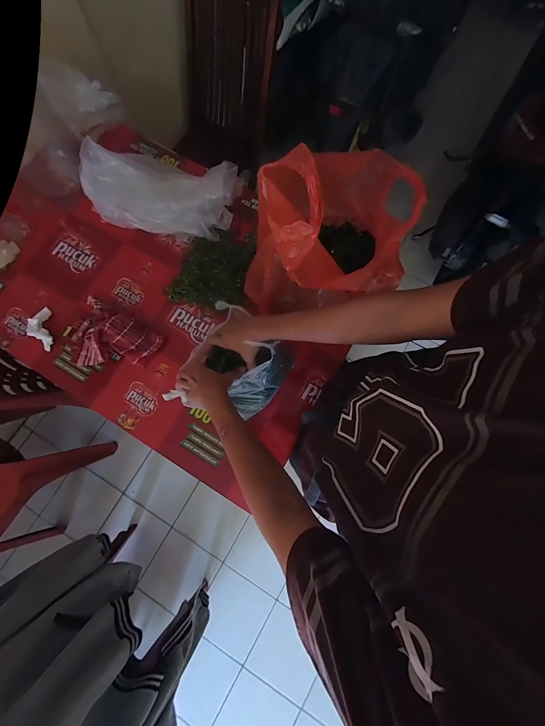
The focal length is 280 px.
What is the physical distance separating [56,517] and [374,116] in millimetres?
2526

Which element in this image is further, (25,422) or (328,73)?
(25,422)

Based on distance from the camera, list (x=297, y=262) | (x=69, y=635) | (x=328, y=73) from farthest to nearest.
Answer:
(x=328, y=73) → (x=69, y=635) → (x=297, y=262)

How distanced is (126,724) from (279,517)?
2.639ft

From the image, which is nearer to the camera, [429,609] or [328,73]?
[429,609]

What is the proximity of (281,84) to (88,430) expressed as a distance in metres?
2.126

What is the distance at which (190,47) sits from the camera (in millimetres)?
1391

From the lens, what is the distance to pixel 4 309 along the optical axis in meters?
0.843

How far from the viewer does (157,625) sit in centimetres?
125.2

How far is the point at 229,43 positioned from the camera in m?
1.210

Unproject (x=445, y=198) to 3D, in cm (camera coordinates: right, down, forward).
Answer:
(88.8, -84.8, 146.1)

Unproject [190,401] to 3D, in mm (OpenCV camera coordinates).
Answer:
(-186, 87, 643)

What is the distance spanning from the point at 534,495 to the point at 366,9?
1.600m

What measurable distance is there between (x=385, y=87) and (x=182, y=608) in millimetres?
2262

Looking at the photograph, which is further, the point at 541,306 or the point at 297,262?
the point at 297,262

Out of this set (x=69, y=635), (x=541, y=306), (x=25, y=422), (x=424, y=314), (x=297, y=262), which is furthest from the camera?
(x=25, y=422)

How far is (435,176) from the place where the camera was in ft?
4.716

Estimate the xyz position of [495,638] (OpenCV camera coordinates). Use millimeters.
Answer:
(115, 142, 146)

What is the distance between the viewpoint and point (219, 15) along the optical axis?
3.793 ft

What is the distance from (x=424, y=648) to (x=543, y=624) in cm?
6.6

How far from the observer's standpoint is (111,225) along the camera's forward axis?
89.4 centimetres

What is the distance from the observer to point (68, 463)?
4.161 ft

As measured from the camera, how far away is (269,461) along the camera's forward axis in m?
0.450
